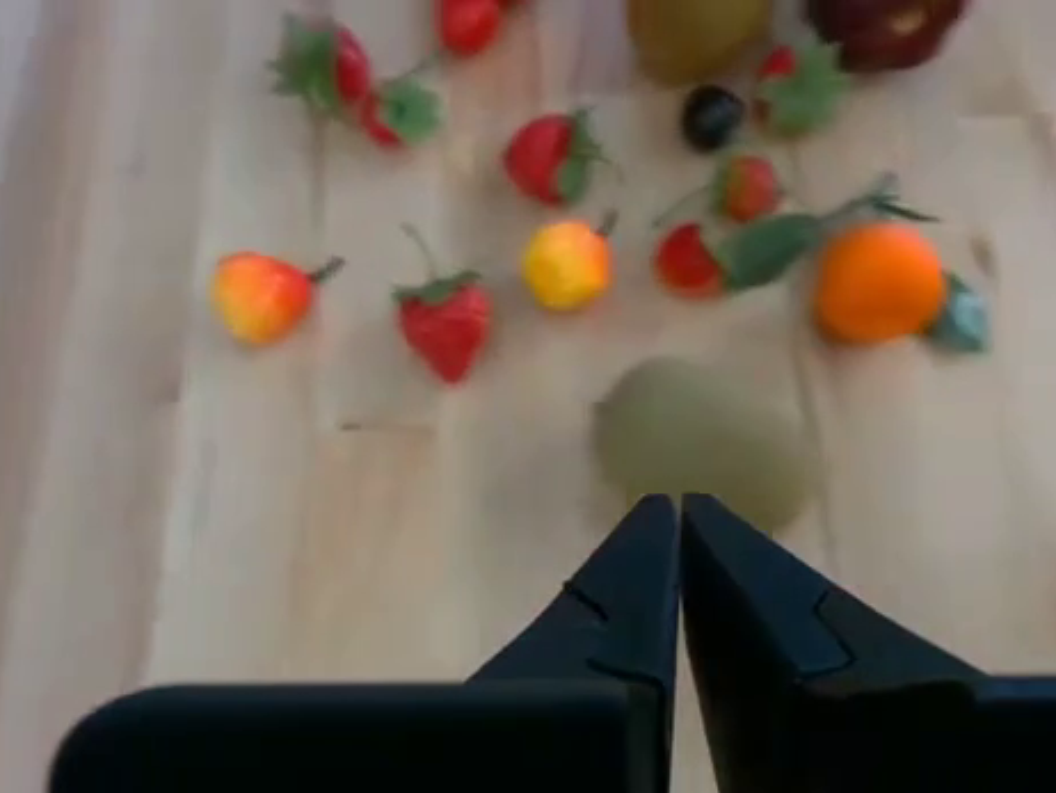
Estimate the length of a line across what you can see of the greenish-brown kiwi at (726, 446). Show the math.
Actual size ≈ 6.8 cm
Edge pixels: (593, 414), (811, 467)
Size in the image = √((811 - 593)² + (467 - 414)²) = 224 px
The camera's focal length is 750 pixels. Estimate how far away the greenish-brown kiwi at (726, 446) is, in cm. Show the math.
Depth = focal length · actual size / size in the image = 750 · 6.8 / 224 = 22.8 cm
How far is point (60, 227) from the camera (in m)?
0.28
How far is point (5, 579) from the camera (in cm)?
23.8
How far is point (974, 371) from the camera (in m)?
0.28
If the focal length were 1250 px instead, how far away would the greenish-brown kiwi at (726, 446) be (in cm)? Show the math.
Depth = focal length · actual size / size in the image = 1250 · 6.8 / 224 = 37.9 cm
